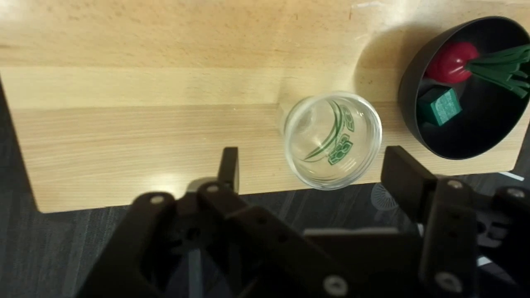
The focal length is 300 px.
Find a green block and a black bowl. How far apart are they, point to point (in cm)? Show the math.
Green block: pixel (439, 104), depth ≈ 39.3 cm
Black bowl: pixel (458, 140), depth ≈ 41.9 cm
Gap in the image plane ≈ 6.1 cm
Depth gap = 41.9 - 39.3 = 2.6 cm
Straight-line distance = sqrt(gap in the image plane^2 + depth gap^2) = sqrt(6.1^2 + 2.6^2) = 6.6 cm
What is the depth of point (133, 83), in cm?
33.9
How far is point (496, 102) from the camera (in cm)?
40.3
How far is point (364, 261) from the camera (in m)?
0.083
